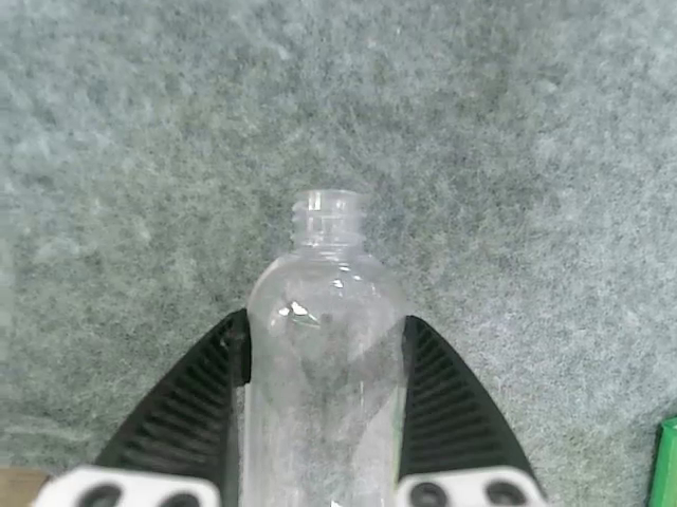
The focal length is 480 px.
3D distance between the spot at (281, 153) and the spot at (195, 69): 1.3 in
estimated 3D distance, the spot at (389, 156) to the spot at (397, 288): 1.8 in
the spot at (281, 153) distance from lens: 5.8 in
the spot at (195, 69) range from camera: 5.4 in
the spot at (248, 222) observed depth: 5.9 in
